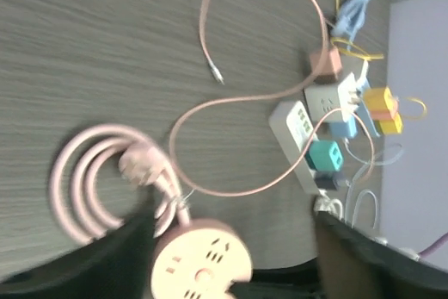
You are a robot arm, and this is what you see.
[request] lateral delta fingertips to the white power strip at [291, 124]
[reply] 69mm to the right
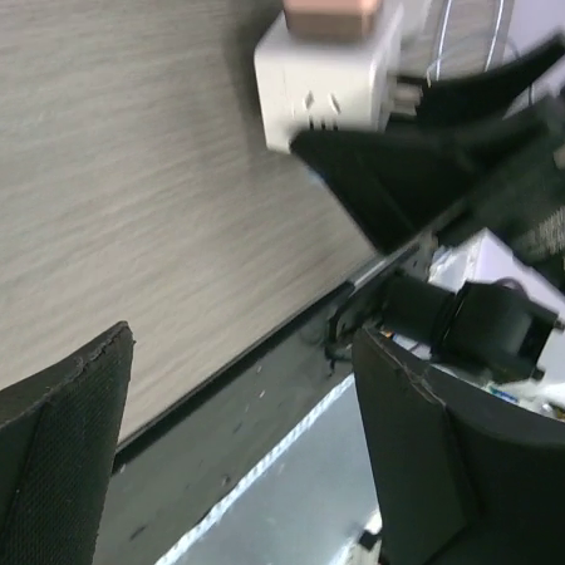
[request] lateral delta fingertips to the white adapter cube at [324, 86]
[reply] 36mm to the right
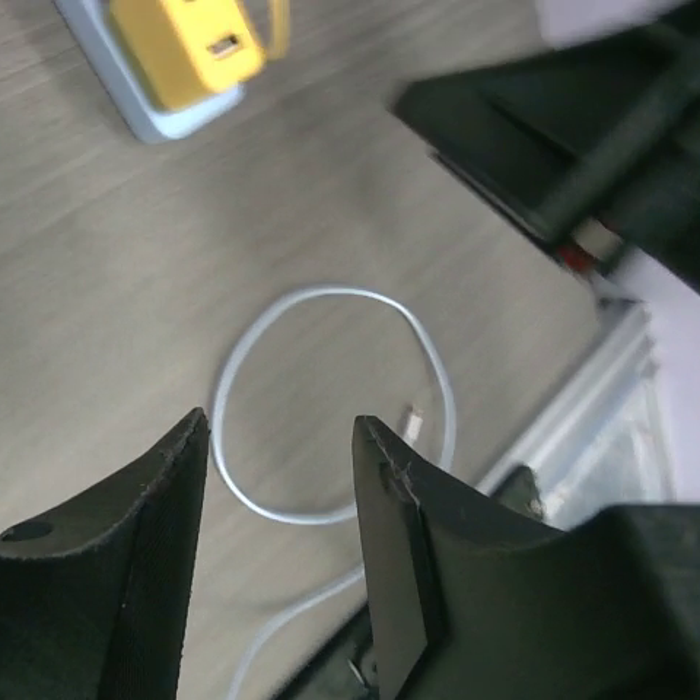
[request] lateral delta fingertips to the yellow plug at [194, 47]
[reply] 27mm to the left
